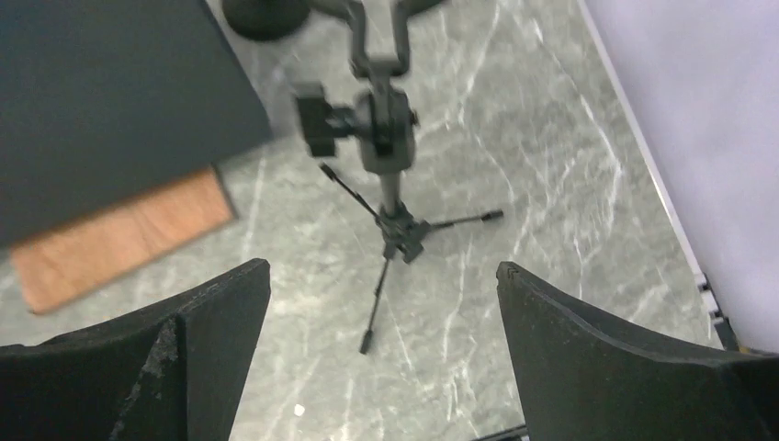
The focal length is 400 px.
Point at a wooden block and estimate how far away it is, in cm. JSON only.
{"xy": [73, 257], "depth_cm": 40.6}
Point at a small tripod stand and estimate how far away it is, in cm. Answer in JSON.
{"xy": [379, 121], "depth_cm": 12.0}
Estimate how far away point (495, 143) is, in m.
0.441
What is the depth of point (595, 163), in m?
0.436
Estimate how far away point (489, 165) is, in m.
0.436
